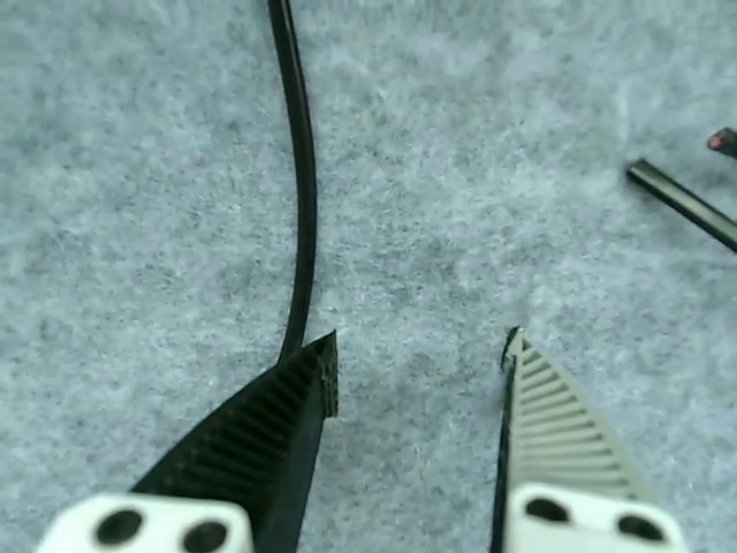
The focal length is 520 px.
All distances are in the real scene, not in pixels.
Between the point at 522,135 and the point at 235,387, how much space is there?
98 millimetres

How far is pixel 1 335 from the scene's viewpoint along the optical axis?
0.137 m

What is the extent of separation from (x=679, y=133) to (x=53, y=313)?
159mm

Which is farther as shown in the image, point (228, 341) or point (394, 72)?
point (228, 341)

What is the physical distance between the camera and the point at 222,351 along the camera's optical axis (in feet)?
0.456

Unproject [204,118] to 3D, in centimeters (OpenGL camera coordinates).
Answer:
(-3.7, 3.6, -11.7)

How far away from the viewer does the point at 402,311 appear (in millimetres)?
135

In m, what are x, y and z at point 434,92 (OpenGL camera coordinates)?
(0.015, 0.041, -0.115)

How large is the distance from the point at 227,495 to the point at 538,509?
0.154 ft

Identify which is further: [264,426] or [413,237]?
[413,237]

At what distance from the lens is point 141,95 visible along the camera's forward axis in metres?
0.115

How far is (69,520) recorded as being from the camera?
7.1cm

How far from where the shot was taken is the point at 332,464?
154 mm

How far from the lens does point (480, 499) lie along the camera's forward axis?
0.159 m

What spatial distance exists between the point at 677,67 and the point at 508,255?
2.13 inches

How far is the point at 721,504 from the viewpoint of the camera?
160mm

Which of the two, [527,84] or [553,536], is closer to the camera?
[553,536]
